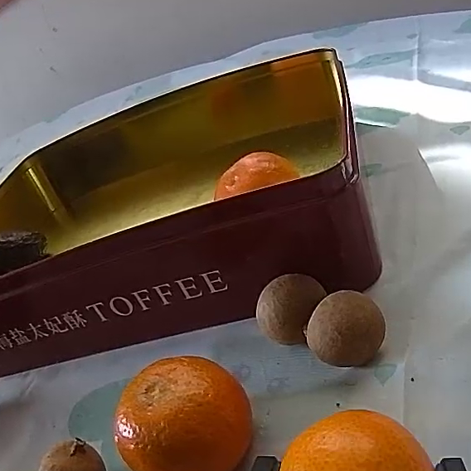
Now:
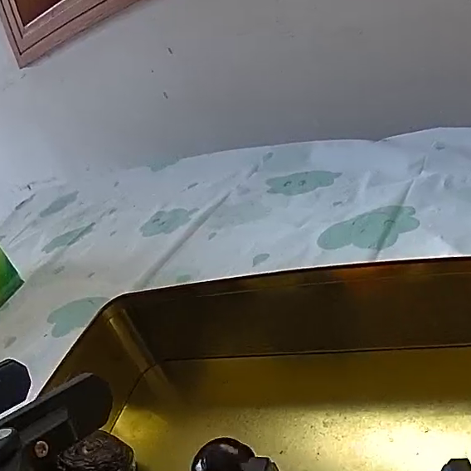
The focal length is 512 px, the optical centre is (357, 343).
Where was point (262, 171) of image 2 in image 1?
[133, 98]
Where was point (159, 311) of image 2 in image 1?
[60, 158]
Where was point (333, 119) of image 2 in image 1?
[191, 63]
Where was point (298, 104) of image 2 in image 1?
[161, 55]
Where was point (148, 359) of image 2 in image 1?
[54, 201]
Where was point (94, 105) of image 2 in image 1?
out of view
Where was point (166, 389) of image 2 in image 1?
[67, 215]
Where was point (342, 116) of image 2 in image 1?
[198, 59]
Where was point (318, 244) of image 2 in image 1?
hidden
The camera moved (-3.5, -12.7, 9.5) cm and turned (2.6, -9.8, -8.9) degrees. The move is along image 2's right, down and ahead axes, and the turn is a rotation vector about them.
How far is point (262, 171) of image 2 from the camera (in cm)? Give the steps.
Match in image 1: (133, 98)
Lens distortion: too large to triangulate
Depth by eye ≈ 44.5 cm
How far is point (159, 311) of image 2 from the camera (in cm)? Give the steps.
Match in image 1: (60, 158)
Lens distortion: too large to triangulate
Depth by eye ≈ 24.1 cm
